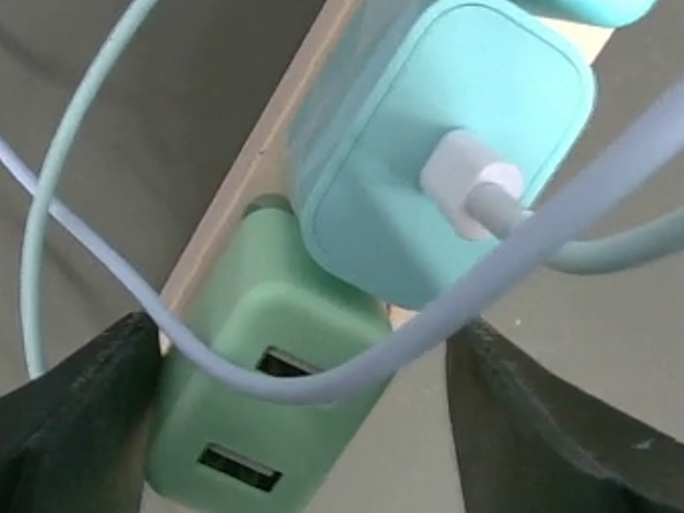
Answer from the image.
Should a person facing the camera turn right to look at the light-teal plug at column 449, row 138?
no

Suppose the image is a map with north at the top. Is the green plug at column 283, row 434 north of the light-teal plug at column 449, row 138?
no

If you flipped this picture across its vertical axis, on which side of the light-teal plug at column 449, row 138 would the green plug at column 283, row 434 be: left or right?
right

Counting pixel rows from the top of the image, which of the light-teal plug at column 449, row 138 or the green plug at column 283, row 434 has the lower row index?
the light-teal plug

